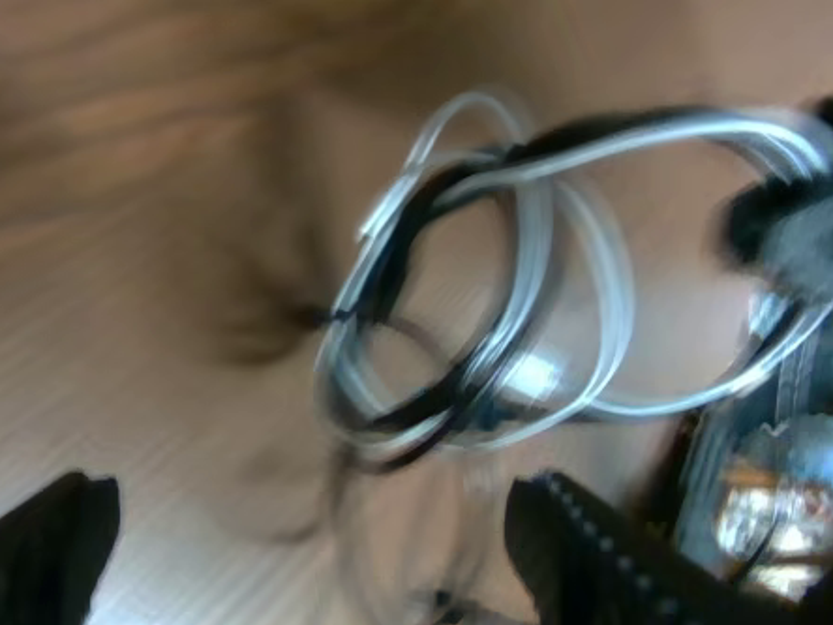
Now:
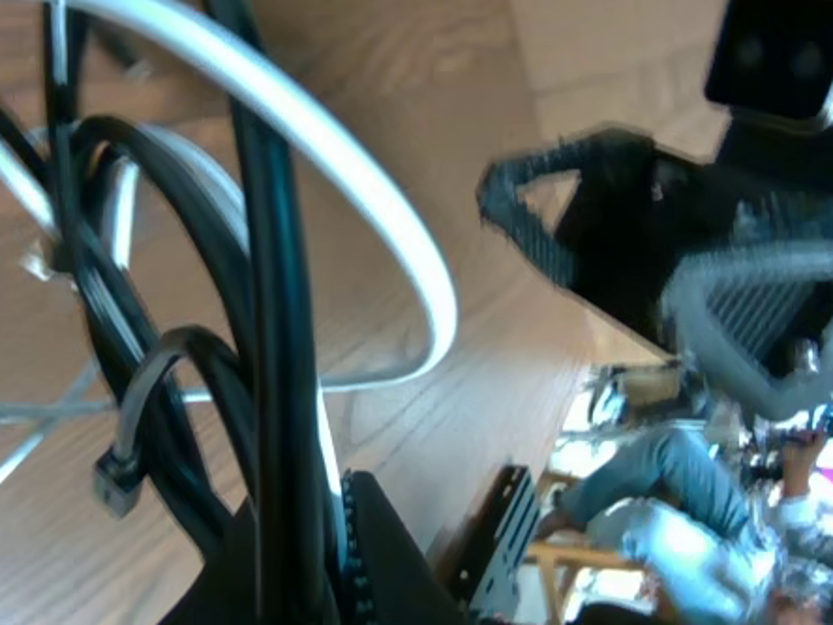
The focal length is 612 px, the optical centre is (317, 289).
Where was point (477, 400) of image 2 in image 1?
[647, 329]
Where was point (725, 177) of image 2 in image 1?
moved
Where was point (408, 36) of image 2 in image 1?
out of view
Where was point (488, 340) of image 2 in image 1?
[653, 259]
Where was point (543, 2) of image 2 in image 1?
out of view
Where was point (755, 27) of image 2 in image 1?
out of view
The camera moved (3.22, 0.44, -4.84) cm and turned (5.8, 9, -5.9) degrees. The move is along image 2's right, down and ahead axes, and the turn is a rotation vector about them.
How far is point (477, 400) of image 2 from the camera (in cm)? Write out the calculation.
In image 1: (647, 329)
Lens distortion: small
Without the rotation = (647, 329) rotated by (-5.8, -9, 5.9) degrees = (527, 414)
Shift in x = 527 − 477 = 50 px
Pixels from centre = 527 − 317 = 210 px
Depth = (focal length × move right − pixels from centre × move ahead) ÷ shift = (612 × 3.22 − 210 × (-4.84)) ÷ 50 = (1970.64 − (-1016.4)) ÷ 50 = 2987.04 ÷ 50 = 59.7 cm
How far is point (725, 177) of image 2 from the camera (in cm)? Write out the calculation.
In image 1: it moved, so can't triangulate
Estimated depth ≈ 20.7 cm
